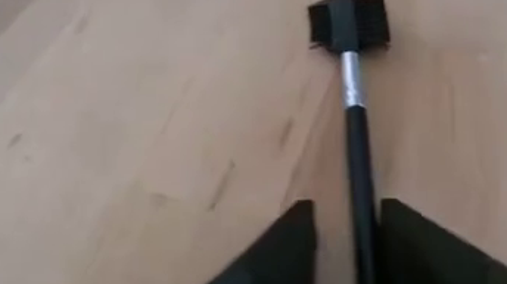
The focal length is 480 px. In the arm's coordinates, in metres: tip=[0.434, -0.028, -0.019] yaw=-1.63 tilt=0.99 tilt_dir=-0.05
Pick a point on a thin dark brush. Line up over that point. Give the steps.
Thin dark brush: at (351, 125)
Going straight down, the gripper lands at: (351, 225)
Gap right in the picture: about -0.001 m
Gap up in the picture: about 0.012 m
Picture right, in the arm's axes = (cos(yaw), sin(yaw)) = (cos(-1.63), sin(-1.63)) = (-0.059, -0.998)
Picture up, in the arm's axes = (-sin(yaw), cos(yaw)) = (0.998, -0.059)
Move = gap right * picture right + gap up * picture up = -0.001 * (-0.059, -0.998) + 0.012 * (0.998, -0.059) = (0.012, 0.000) m
Goal = tip + move = (0.434, -0.028) + (0.012, 0.000) = (0.446, -0.028) m
Distance to move = sqrt(0.012^2 + 0.000^2) = 0.012 m
Already lined up (within 0.02 m)? 0.012 < 0.02, so yes
